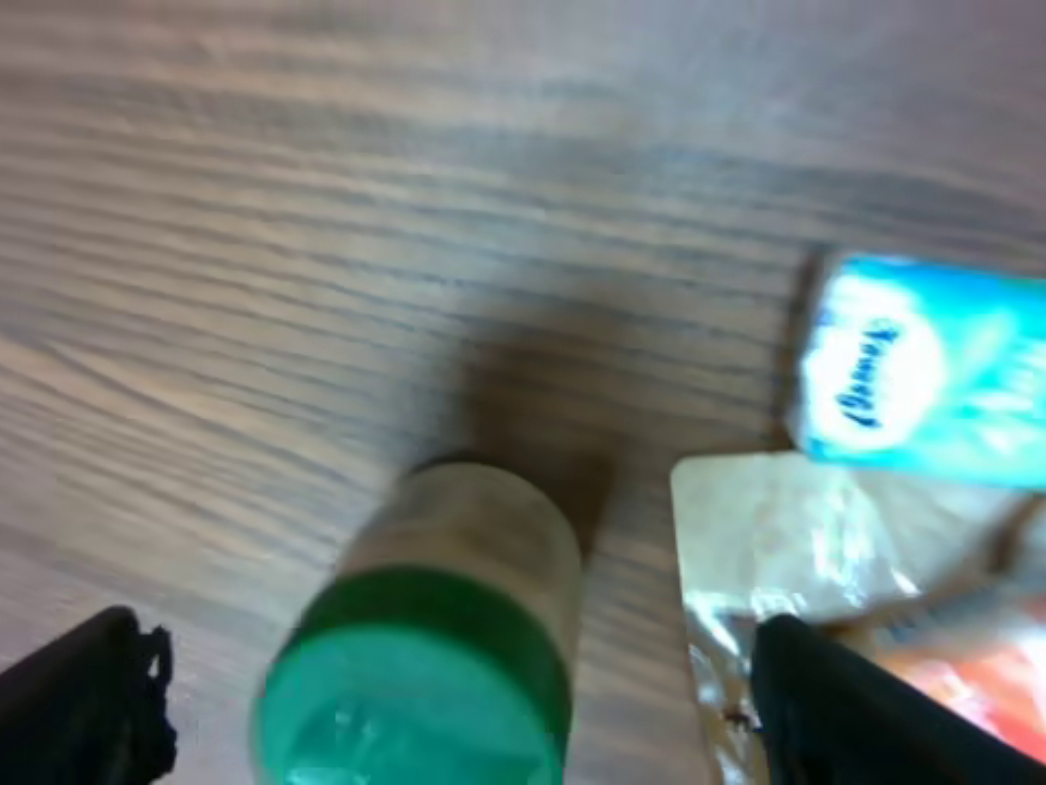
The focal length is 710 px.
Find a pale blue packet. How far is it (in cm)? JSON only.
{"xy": [981, 373], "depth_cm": 15.9}
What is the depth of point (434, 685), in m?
0.119
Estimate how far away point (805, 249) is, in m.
0.186
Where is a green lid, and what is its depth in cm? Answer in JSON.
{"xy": [415, 690], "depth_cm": 11.8}
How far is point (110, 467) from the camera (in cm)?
23.7
